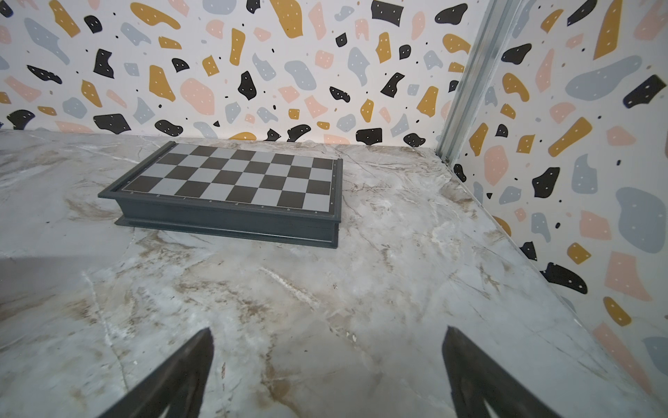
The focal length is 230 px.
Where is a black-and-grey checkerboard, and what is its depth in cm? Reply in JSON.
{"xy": [221, 175], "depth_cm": 27.9}
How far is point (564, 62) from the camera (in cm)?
29.8
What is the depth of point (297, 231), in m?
0.250
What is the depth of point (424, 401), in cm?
16.1
